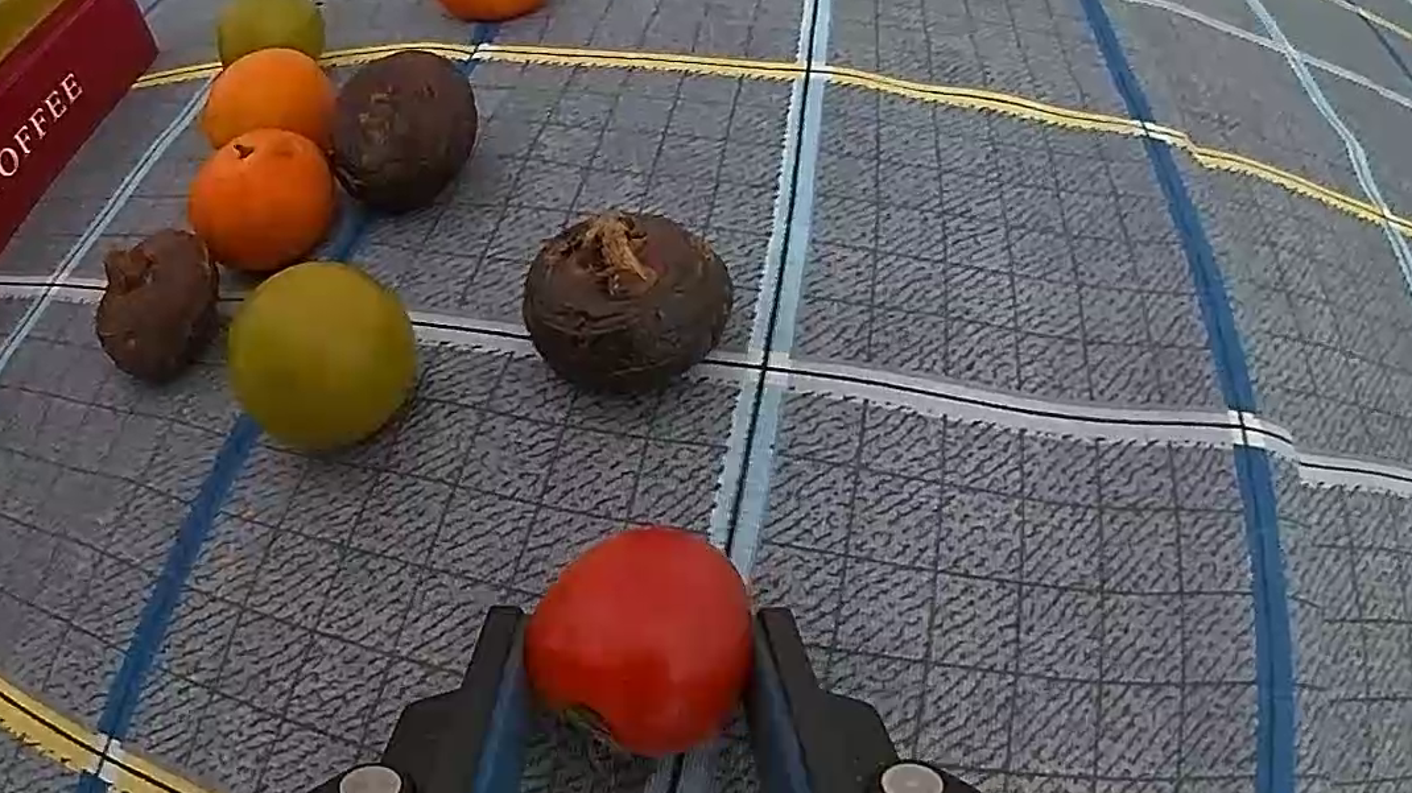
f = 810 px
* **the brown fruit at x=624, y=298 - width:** 1.5 in
